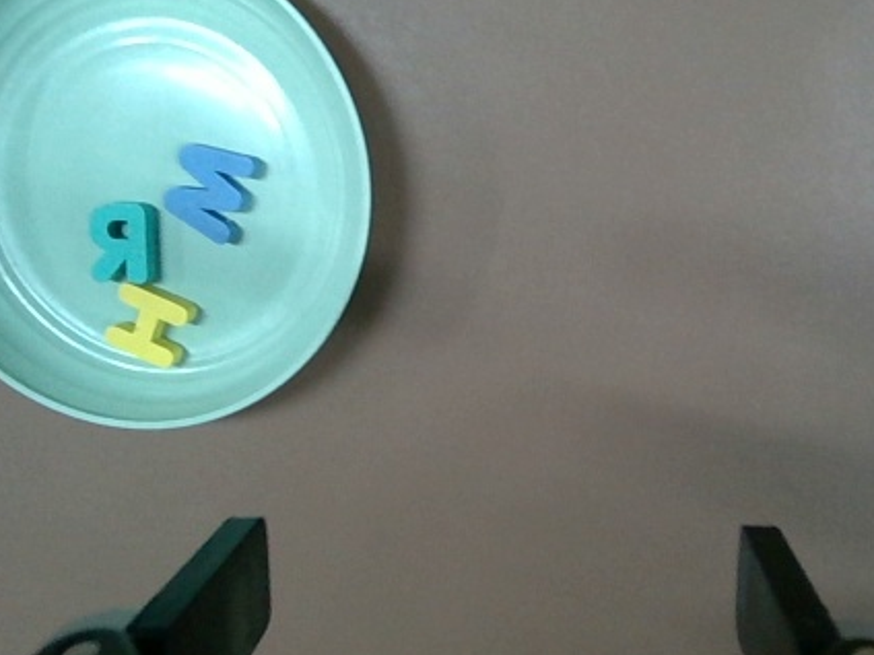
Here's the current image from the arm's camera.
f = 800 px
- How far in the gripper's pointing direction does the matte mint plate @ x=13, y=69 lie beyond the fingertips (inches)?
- 6.9 inches
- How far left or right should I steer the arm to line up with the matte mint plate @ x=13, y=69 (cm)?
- Left by 21.5 centimeters
